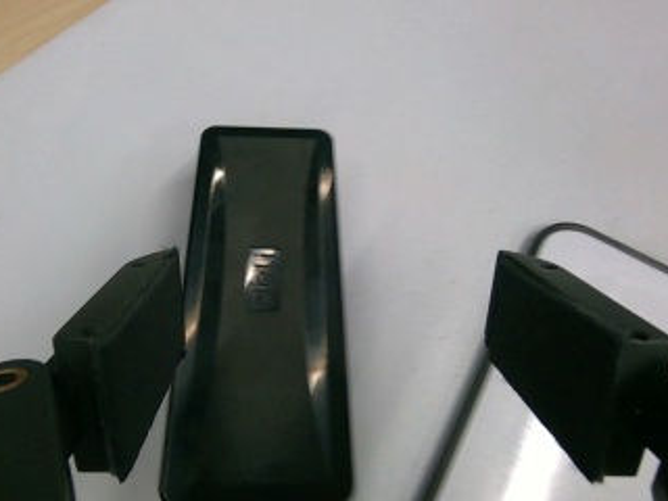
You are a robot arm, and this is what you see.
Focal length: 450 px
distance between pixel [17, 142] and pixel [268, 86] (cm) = 11.6
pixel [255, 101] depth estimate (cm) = 21.6
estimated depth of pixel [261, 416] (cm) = 11.9
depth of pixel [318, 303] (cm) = 13.7
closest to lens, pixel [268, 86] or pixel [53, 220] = pixel [53, 220]
